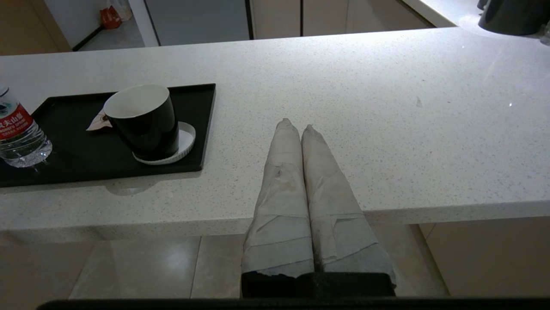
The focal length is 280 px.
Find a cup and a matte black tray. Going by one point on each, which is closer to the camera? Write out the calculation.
Cup: pixel (138, 109), depth ≈ 39.7 cm
Matte black tray: pixel (90, 156), depth ≈ 45.9 cm
Comparison: 39.7 < 45.9
Closer: cup
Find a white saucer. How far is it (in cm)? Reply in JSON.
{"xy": [187, 134], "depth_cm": 47.2}
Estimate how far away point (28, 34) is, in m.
2.04
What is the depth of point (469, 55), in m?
0.65
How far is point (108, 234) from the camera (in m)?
0.37
